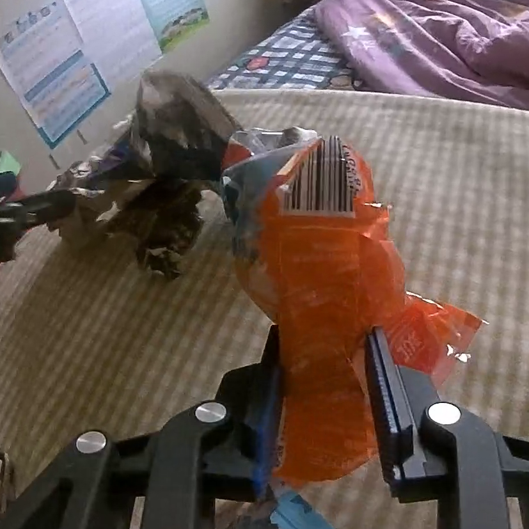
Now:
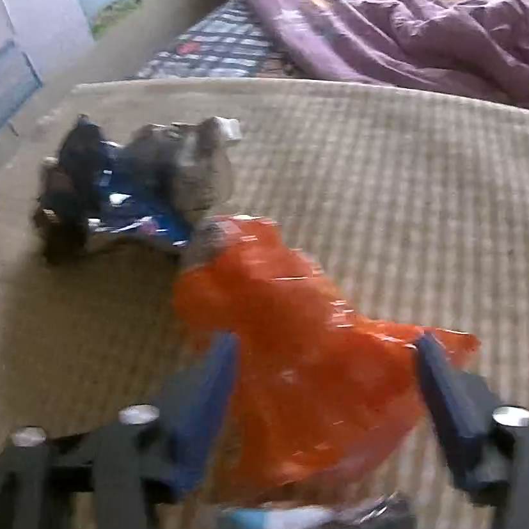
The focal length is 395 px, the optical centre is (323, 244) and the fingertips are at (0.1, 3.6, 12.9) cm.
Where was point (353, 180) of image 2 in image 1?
[422, 189]
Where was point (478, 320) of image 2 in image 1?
out of view
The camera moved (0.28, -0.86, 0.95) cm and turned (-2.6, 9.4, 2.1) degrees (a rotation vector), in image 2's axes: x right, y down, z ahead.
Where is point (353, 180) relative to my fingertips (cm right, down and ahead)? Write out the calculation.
Match in image 1: (422, 189)
Lens distortion: too large to triangulate
Depth ≈ 23.8 cm
Right of the camera = (x - centre x) * depth / focal length = (353 - 323) * 23.8 / 395 = 1.8 cm
Down from the camera = (y - centre y) * depth / focal length = (180 - 244) * 23.8 / 395 = -3.9 cm
Offset = (right, down, depth) - fingertips = (1.8, -3.9, 23.8) - (0.1, 3.6, 12.9) = (1.7, -7.5, 10.9) cm
Would the fingertips close on that exact spot? no
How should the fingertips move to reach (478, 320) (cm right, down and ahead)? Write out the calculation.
Match in image 1: out of view, so can't triangulate
Depth ≈ 18.0 cm
Right of the camera ≈ 7.6 cm
Down from the camera ≈ 3.7 cm
Offset = (right, down, depth) - fingertips = (7.6, 3.7, 18.0) - (0.1, 3.6, 12.9) = (7.5, 0.1, 5.1) cm
Would the fingertips close on that exact spot? no
